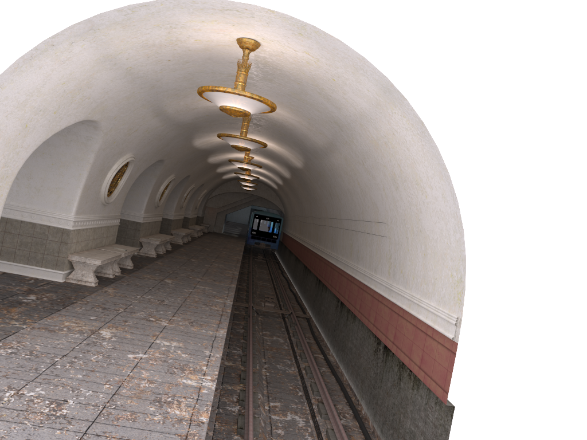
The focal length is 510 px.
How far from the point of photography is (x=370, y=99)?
623 centimetres

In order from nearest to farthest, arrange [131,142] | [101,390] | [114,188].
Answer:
[101,390], [131,142], [114,188]

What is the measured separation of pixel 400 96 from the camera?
542 cm

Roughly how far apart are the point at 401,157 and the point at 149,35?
3.45 meters

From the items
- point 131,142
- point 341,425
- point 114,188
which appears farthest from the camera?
point 114,188

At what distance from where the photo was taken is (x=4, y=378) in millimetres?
4632

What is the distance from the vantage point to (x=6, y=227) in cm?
920

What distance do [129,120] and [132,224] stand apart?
269 inches

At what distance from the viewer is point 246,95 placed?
5.91 metres

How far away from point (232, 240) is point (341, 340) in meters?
19.5

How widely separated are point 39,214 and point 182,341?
4.21 metres

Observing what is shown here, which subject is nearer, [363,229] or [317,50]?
[317,50]

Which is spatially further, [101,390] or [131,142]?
[131,142]

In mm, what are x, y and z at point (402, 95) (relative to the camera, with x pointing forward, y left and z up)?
(5368, -1147, 1317)

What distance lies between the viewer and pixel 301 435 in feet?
24.3

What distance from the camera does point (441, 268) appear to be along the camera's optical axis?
6.12 m

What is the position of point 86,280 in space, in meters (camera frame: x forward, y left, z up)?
(9.43, 3.83, -1.12)

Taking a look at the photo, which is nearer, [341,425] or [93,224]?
[341,425]

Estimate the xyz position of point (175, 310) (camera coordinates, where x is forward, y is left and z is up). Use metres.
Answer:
(8.79, 2.05, -1.56)

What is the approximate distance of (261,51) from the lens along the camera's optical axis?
21.8 ft

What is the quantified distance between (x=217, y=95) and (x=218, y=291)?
637 centimetres

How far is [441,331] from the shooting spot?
583 cm

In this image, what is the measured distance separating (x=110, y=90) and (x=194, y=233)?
2049cm
